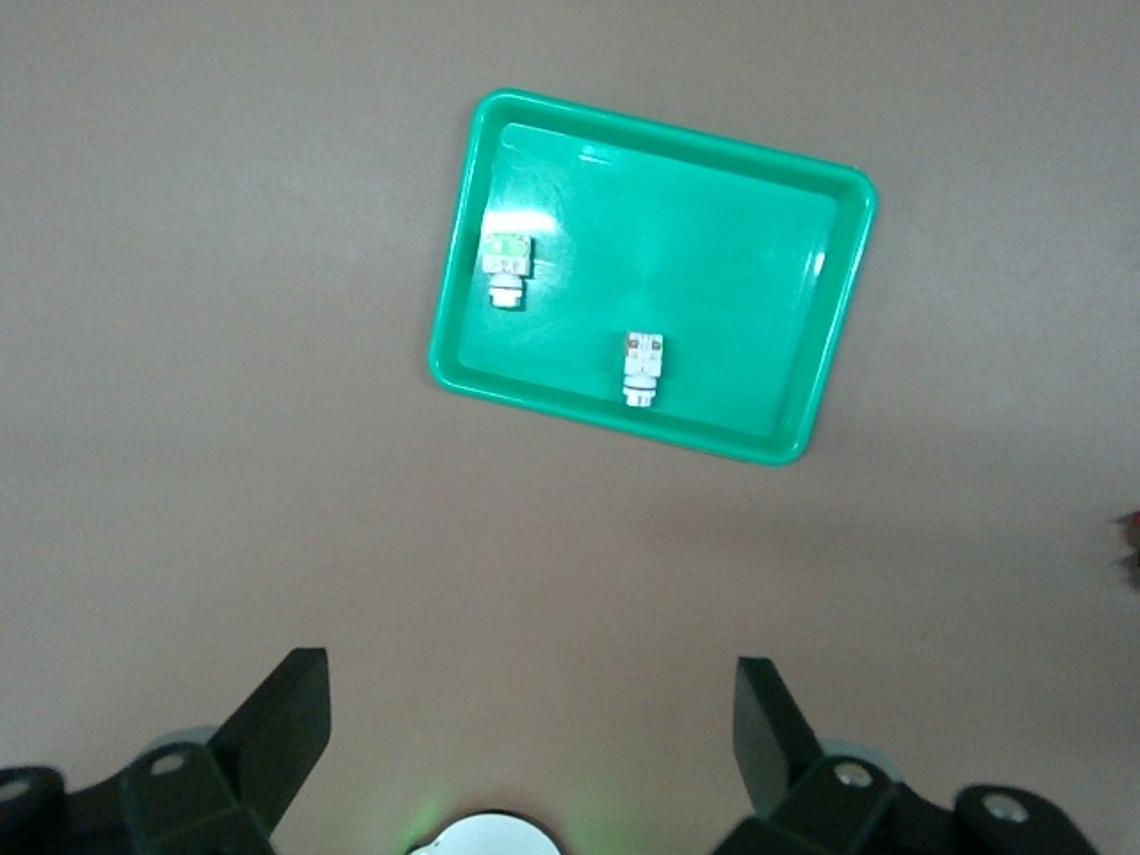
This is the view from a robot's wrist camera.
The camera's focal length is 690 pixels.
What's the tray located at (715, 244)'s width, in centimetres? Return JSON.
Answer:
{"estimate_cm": 33.3}
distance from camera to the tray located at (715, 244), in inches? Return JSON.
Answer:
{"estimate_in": 23.4}
